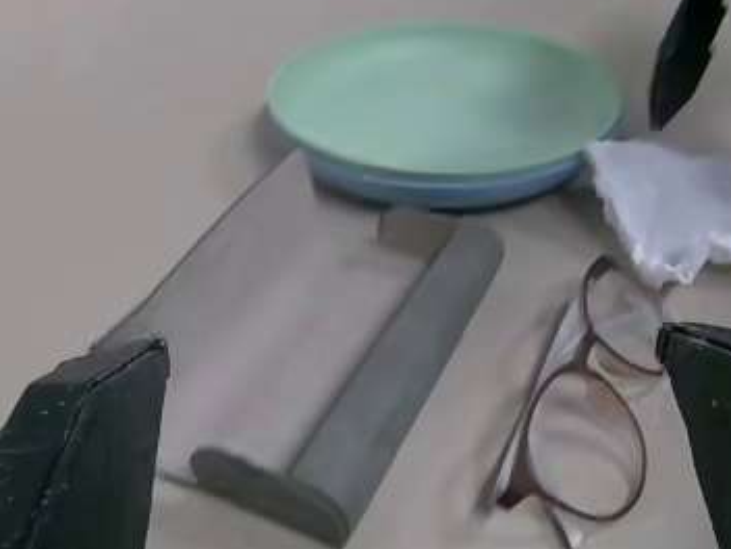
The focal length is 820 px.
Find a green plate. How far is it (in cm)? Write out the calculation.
Position in the image: (405, 98)
Endpoints: (268, 101), (619, 101)
Span in pixels = 619 - 268 = 351 px
Actual span ≈ 18.2 cm
Distance = focal length * actual span / span in pixels = 820 * 18.2 / 351 = 42.5 cm
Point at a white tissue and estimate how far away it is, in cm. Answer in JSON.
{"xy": [684, 211], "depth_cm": 35.7}
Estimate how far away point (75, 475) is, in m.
0.069
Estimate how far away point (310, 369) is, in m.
0.297
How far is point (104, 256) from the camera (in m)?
0.365
